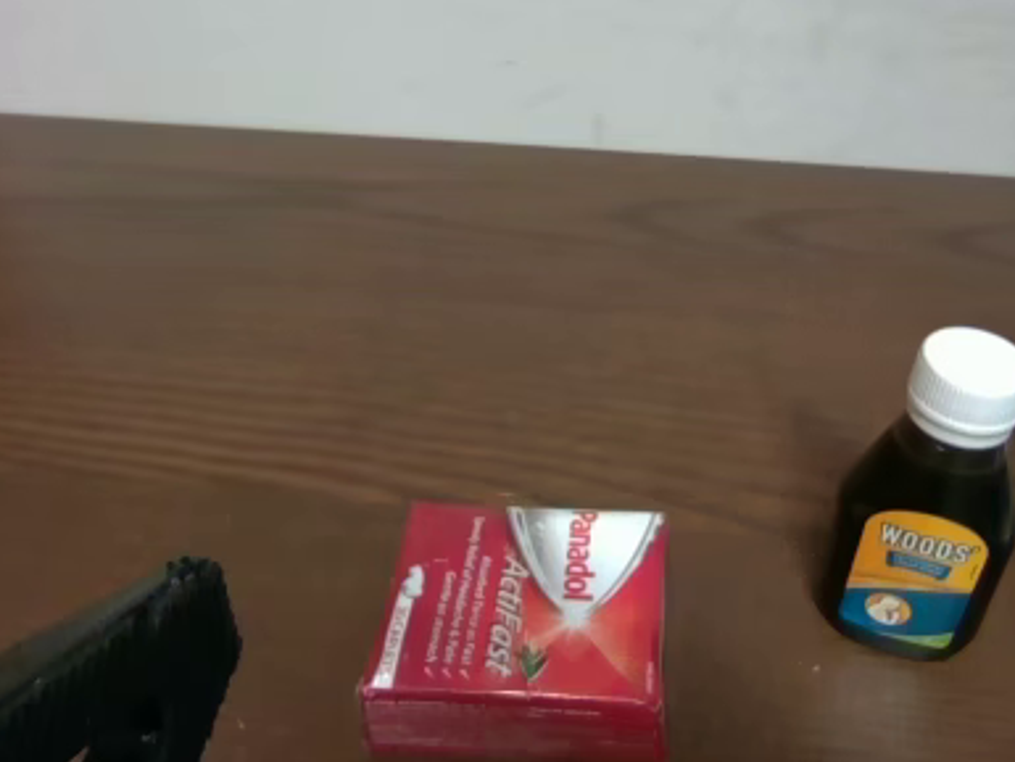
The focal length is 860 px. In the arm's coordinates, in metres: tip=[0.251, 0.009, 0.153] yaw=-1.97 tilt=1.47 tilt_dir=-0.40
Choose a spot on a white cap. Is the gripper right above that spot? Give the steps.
White cap: at (971, 375)
Going straight down, the gripper lands: below the image
Gap right in the image ~ 0.098 m
Gap up in the image ~ 0.121 m
Image right, in the arm's axes = (cos(yaw), sin(yaw)) = (cos(-1.97), sin(-1.97)) = (-0.389, -0.921)
Image up, in the arm's axes = (-sin(yaw), cos(yaw)) = (0.921, -0.389)
Move = gap right * image right + gap up * image up = 0.098 * (-0.389, -0.921) + 0.121 * (0.921, -0.389) = (0.073, -0.137) m
Goal = tip + move = (0.251, 0.009) + (0.073, -0.137) = (0.324, -0.128) m
Distance to move = sqrt(0.073**2 + (-0.137)**2) = 0.155 m
Lined up (within 0.02 m)? 0.155 >= 0.02, so no
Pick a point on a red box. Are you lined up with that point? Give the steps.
Red box: at (515, 673)
Going straight down, the gripper lands: below the image
Gap right in the image ~ -0.021 m
Gap up in the image ~ 0.083 m
Image right, in the arm's axes = (cos(yaw), sin(yaw)) = (cos(-1.97), sin(-1.97)) = (-0.389, -0.921)
Image up, in the arm's axes = (-sin(yaw), cos(yaw)) = (0.921, -0.389)
Move = gap right * image right + gap up * image up = -0.021 * (-0.389, -0.921) + 0.083 * (0.921, -0.389) = (0.085, -0.013) m
Goal = tip + move = (0.251, 0.009) + (0.085, -0.013) = (0.336, -0.004) m
Distance to move = sqrt(0.085**2 + (-0.013)**2) = 0.086 m
Lined up (within 0.02 m)? 0.086 >= 0.02, so no
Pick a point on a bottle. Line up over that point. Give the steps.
Bottle: at (924, 518)
Going straight down, the gripper lands: below the image
Gap right in the image ~ 0.094 m
Gap up in the image ~ 0.112 m
Image right, in the arm's axes = (cos(yaw), sin(yaw)) = (cos(-1.97), sin(-1.97)) = (-0.389, -0.921)
Image up, in the arm's axes = (-sin(yaw), cos(yaw)) = (0.921, -0.389)
Move = gap right * image right + gap up * image up = 0.094 * (-0.389, -0.921) + 0.112 * (0.921, -0.389) = (0.067, -0.130) m
Goal = tip + move = (0.251, 0.009) + (0.067, -0.130) = (0.318, -0.121) m
Distance to move = sqrt(0.067**2 + (-0.130)**2) = 0.146 m
Lined up before moving (within 0.02 m)? 0.146 >= 0.02, so no
